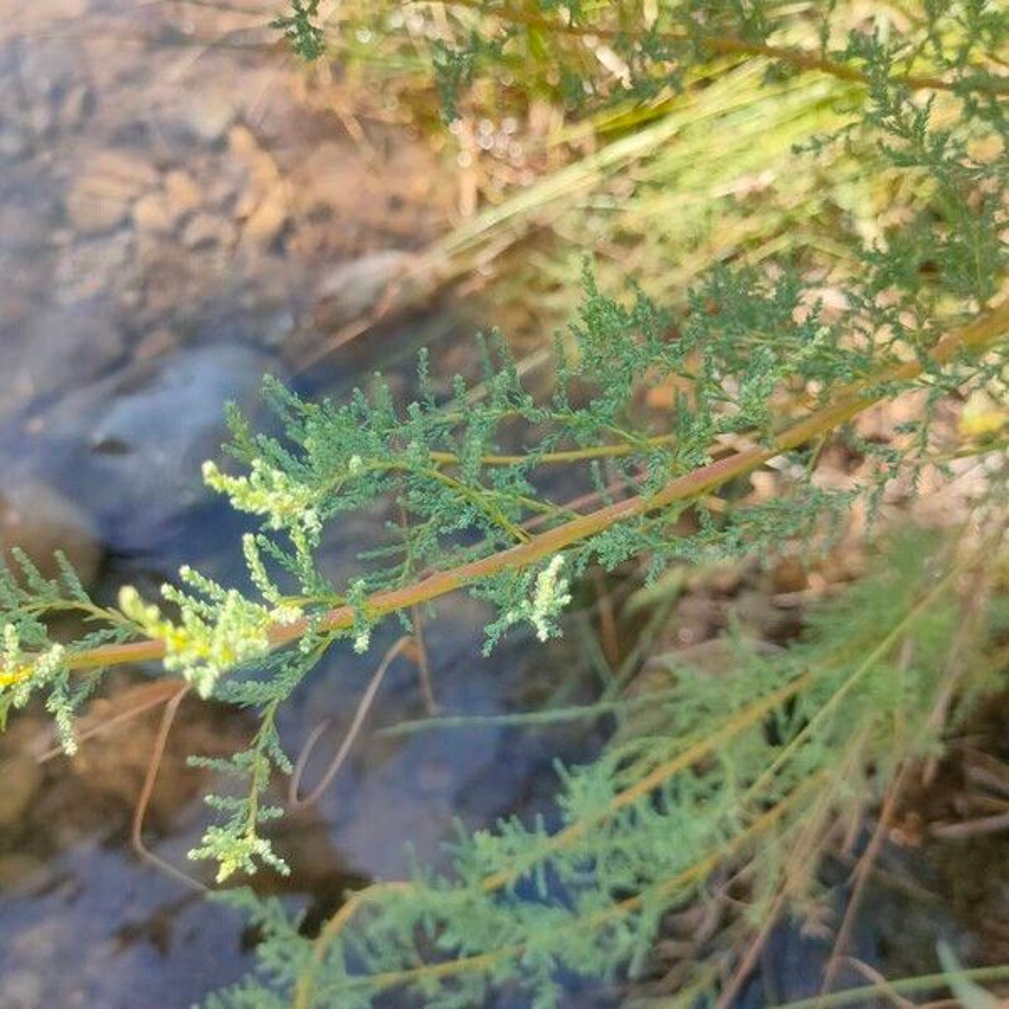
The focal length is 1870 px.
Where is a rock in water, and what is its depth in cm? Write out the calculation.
Pixel: (153, 438)
Edges: (88, 508), (241, 347)
Apparent size = √((241 − 88)² + (508 − 347)²) = 222 px
Actual size ≈ 9.0 cm
Distance from the camera = focal length × actual size ÷ apparent size = 1870 × 9.0 ÷ 222 = 75.8 cm
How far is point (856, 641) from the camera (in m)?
0.565
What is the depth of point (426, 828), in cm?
69.4
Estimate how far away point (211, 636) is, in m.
0.357
